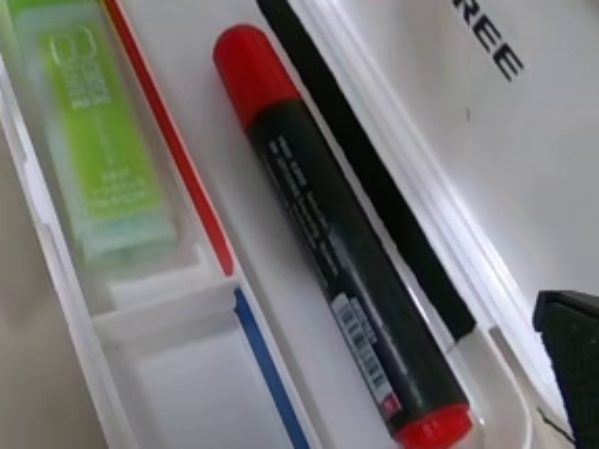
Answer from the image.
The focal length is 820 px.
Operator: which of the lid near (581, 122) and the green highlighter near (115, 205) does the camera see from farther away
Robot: the green highlighter
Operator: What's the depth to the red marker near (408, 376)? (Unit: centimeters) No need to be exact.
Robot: It's roughly 18cm from the lens.
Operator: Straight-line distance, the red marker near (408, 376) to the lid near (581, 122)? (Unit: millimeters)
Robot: Approximately 65mm.
